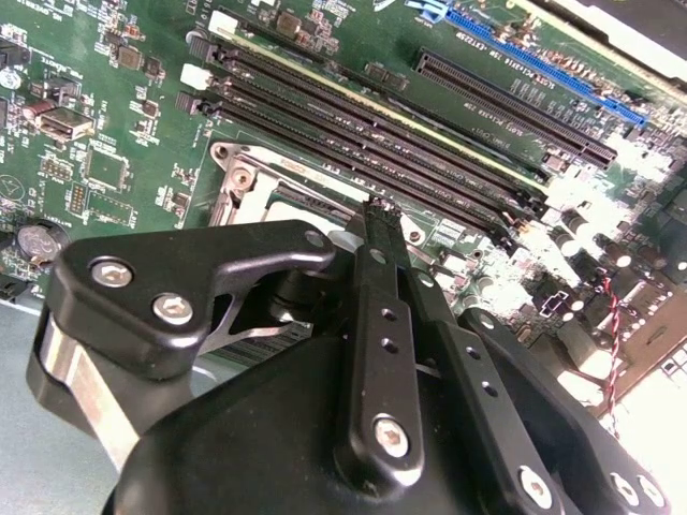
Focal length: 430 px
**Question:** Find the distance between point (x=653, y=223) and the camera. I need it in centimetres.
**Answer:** 19.3 centimeters

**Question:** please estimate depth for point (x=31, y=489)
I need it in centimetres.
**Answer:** 15.9 centimeters

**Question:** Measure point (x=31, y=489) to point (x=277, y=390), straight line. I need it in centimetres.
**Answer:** 15.4 centimeters

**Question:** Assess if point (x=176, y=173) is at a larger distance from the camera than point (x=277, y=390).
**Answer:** yes

